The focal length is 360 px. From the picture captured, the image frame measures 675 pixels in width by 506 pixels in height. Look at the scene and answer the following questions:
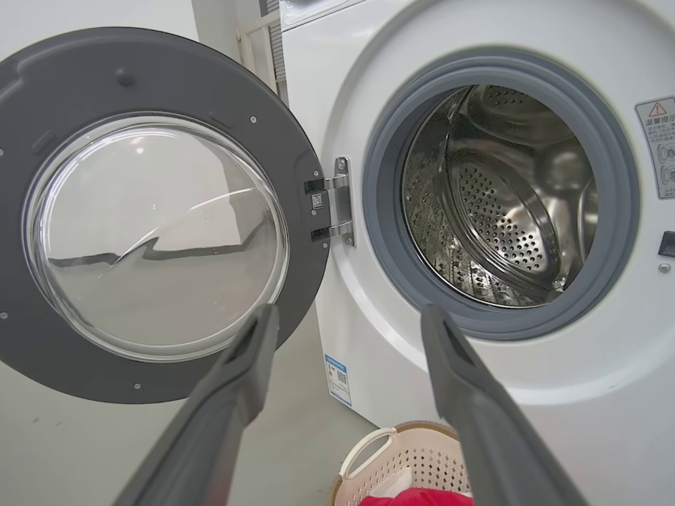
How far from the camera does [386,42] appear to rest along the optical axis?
18.00 inches

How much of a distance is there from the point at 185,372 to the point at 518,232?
2.247 ft

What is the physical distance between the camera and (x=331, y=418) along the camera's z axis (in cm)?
76.7

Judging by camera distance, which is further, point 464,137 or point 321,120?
point 464,137

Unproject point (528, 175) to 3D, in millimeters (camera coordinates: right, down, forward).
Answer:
(376, -152, 727)

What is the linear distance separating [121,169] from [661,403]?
0.614m

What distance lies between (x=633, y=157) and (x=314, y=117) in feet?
1.314

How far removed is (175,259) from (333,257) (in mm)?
258

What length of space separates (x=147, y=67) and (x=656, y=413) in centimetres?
63.6

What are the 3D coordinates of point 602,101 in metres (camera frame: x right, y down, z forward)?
(0.232, -0.133, 0.324)

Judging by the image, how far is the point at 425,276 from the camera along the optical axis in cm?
58.8

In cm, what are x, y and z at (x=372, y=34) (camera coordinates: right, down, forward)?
(4.1, -25.7, 44.8)

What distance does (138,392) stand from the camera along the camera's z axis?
1.555ft

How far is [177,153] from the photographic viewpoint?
443 mm

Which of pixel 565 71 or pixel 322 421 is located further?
pixel 322 421

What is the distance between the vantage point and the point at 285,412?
0.798 meters

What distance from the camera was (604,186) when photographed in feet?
1.091

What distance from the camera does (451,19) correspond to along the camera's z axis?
0.393 metres

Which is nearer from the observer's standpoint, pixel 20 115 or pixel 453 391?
pixel 453 391

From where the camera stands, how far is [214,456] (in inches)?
2.44

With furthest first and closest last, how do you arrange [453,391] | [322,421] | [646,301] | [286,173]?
[322,421] > [286,173] > [646,301] > [453,391]

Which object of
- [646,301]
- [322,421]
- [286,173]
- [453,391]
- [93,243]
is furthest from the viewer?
[322,421]

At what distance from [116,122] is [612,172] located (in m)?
0.499
